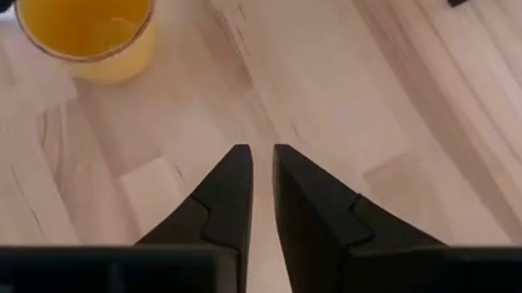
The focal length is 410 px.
| end effector to the cup axial | 23.5 cm. |
| the cup side relative to gripper (left/right) | Left. |
